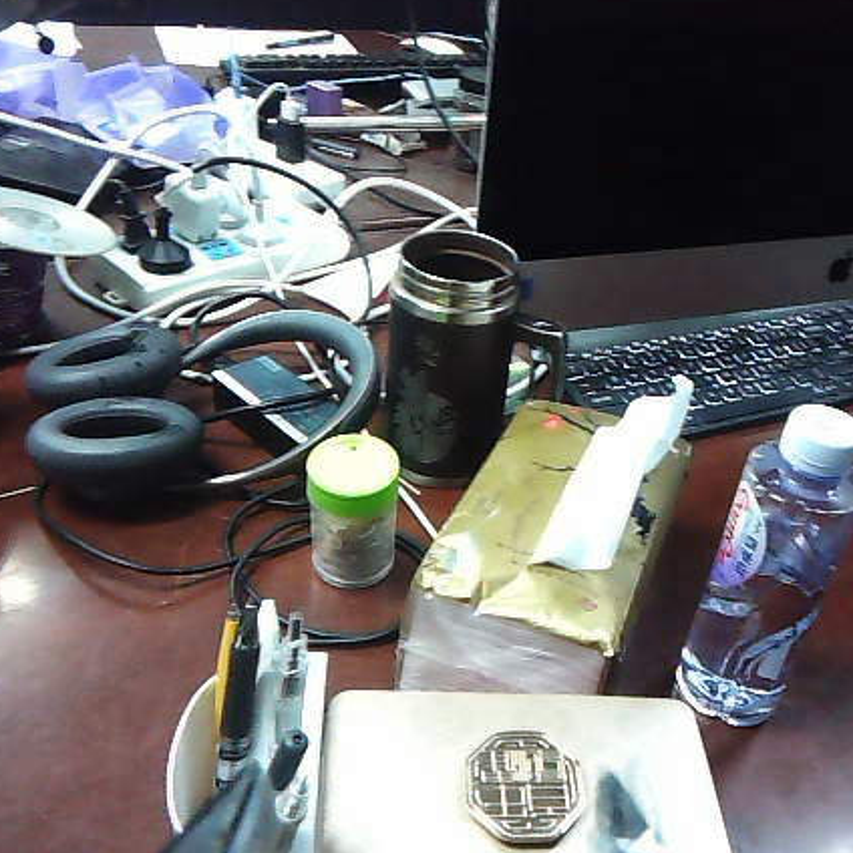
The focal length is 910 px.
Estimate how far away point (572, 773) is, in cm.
34.4
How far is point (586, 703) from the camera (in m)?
0.377
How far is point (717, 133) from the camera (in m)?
0.630
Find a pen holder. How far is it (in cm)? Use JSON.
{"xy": [188, 759], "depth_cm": 32.8}
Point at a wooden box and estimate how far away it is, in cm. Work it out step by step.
Location: (522, 797)
Opposite edges: (523, 731), (523, 845)
Size in the image = 845 - 731 = 114 px
Physical size ≈ 4.3 cm
Depth = focal length * physical size / size in the image = 910 * 4.3 / 114 = 34.3 cm
